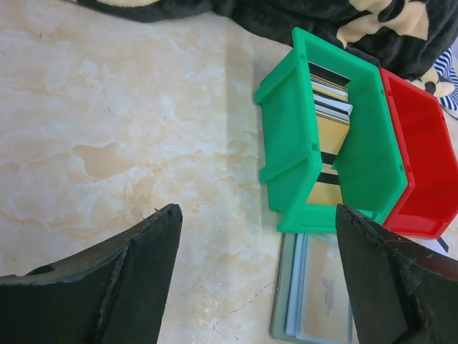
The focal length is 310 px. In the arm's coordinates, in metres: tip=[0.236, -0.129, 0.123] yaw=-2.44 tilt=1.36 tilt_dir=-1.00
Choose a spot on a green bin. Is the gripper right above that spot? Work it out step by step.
Green bin: at (369, 168)
Spot straight below the gripper: (180, 253)
Error right in the image ≈ 0.176 m
Error up in the image ≈ 0.097 m
Image right, in the arm's axes = (cos(yaw), sin(yaw)) = (cos(-2.44), sin(-2.44)) = (-0.764, -0.645)
Image up, in the arm's axes = (-sin(yaw), cos(yaw)) = (0.645, -0.764)
Move = error right × image right + error up × image up = 0.176 × (-0.764, -0.645) + 0.097 × (0.645, -0.764) = (-0.072, -0.188) m
Target = tip + move = (0.236, -0.129) + (-0.072, -0.188) = (0.164, -0.317) m
Distance to move = √((-0.072)² + (-0.188)²) = 0.201 m
Lined up (within 0.02 m)? 0.201 ≥ 0.02, so no
